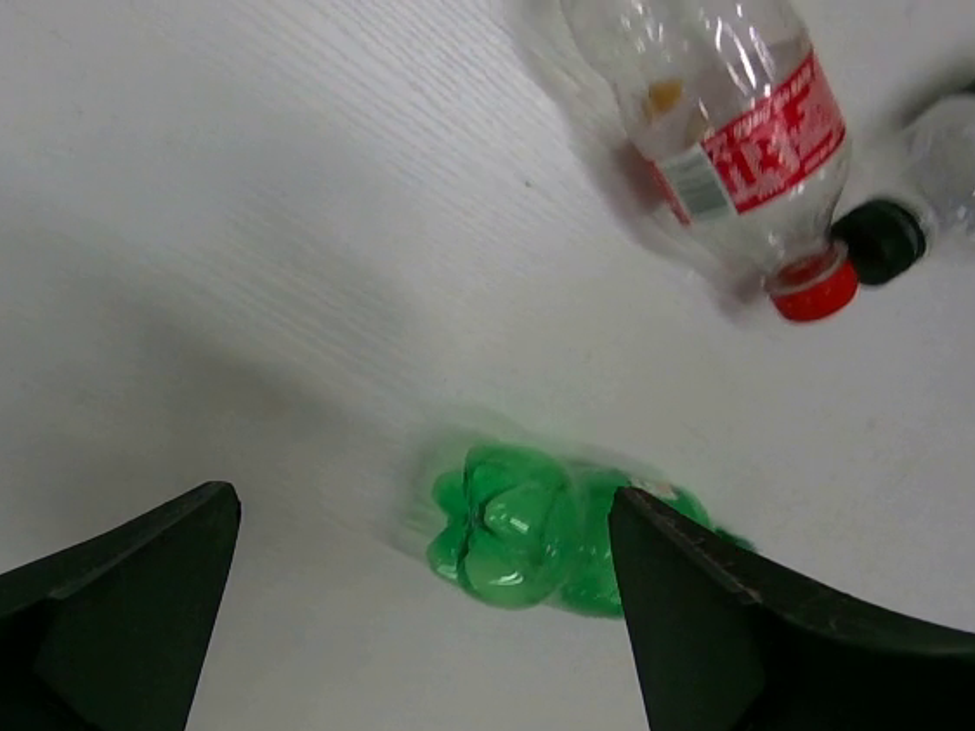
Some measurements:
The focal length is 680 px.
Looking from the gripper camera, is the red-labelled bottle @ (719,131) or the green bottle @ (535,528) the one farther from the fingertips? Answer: The red-labelled bottle
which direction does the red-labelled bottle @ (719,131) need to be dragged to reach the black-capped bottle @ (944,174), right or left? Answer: Right
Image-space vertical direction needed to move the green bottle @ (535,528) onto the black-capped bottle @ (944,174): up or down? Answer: Up
